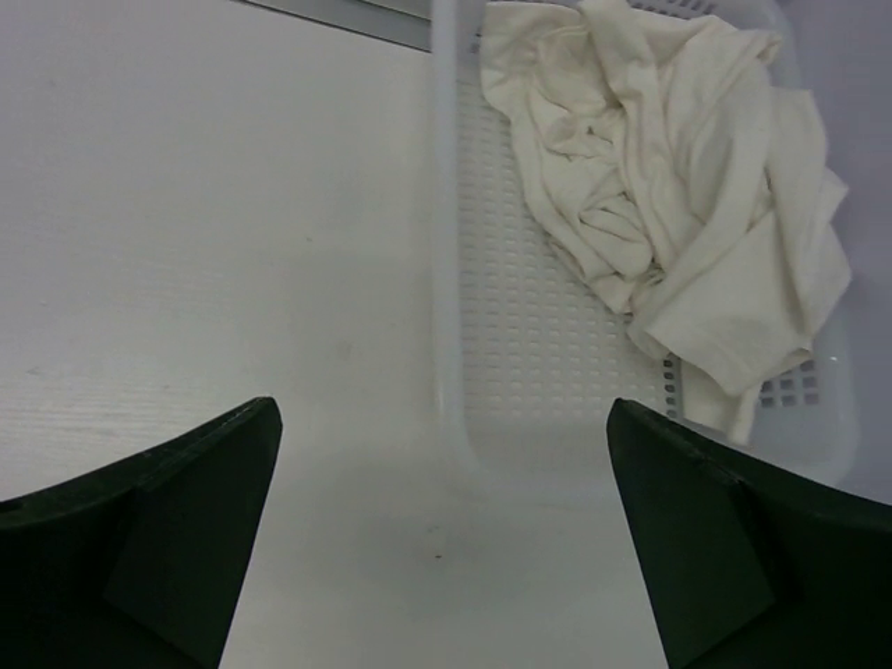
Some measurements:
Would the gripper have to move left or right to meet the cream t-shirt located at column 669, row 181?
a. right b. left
a
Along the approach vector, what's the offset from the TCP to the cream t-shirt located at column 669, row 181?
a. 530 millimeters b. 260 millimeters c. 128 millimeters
b
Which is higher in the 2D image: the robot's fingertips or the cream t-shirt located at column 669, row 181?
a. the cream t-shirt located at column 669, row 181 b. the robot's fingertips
a
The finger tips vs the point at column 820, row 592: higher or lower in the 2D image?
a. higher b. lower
a
